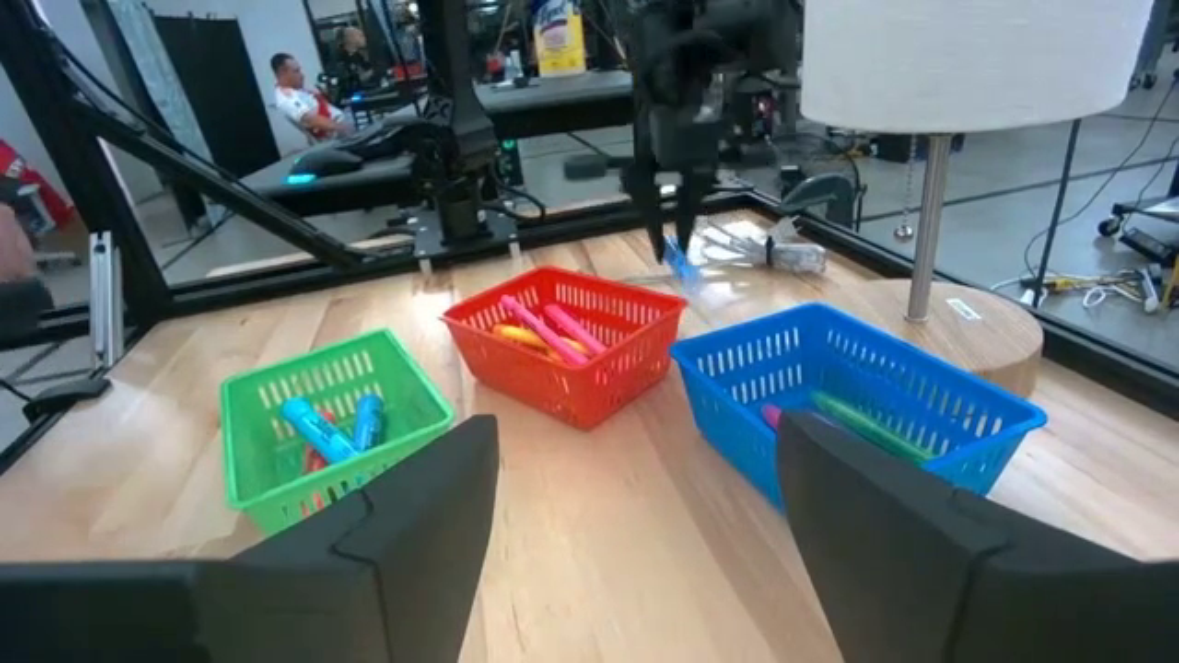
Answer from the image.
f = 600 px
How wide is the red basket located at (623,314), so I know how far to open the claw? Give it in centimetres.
16.9 centimetres.

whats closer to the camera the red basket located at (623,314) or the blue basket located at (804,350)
The blue basket.

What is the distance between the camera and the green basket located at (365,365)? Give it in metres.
0.429 metres.

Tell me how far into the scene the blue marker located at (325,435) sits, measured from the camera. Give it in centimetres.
35.7 centimetres.

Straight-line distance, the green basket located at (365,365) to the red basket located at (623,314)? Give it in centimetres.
19.3 centimetres.

